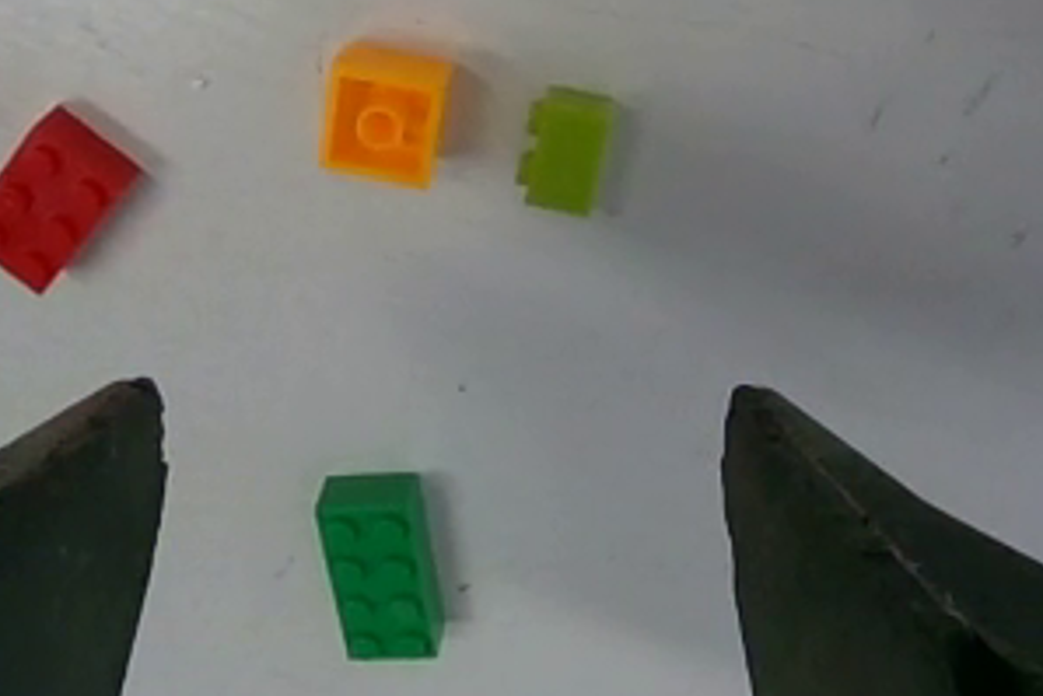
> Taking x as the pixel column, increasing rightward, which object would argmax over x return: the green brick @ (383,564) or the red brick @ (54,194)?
the green brick
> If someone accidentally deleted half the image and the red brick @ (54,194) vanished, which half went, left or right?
left
